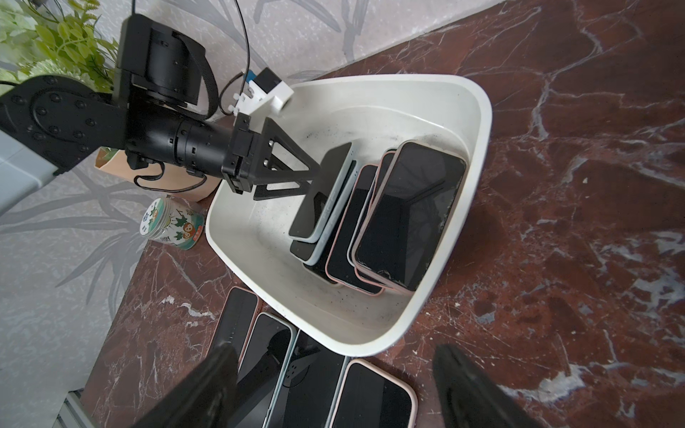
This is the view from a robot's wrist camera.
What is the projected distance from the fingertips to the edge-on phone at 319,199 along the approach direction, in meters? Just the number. 0.232
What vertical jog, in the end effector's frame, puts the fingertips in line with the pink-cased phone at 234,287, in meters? down 0.190
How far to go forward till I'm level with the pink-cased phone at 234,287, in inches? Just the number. 9.6
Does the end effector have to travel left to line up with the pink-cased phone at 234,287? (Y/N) Y
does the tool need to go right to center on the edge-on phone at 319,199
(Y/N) N
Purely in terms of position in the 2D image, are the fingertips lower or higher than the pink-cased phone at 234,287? lower
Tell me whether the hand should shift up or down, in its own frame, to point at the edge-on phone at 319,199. down
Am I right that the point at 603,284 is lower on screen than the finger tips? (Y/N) N
